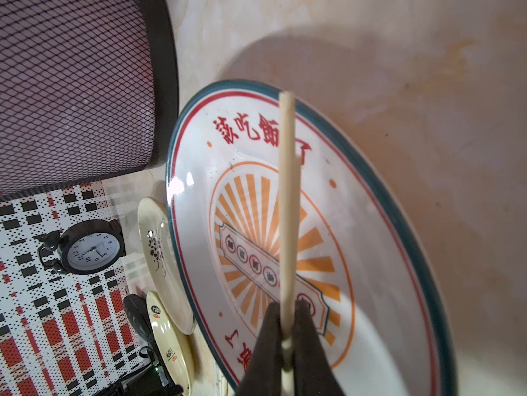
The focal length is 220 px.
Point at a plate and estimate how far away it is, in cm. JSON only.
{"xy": [168, 290], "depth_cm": 30.1}
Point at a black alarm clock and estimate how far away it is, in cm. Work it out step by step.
Location: (89, 248)
Endpoints: (75, 224), (87, 274)
Size in the image = sqrt((87 - 75)^2 + (274 - 224)^2) = 51 px
Actual size ≈ 10.6 cm
Depth = focal length * actual size / size in the image = 220 * 10.6 / 51 = 45.7 cm
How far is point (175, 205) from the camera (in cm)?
18.3
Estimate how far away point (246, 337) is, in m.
0.17
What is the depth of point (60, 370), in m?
0.60
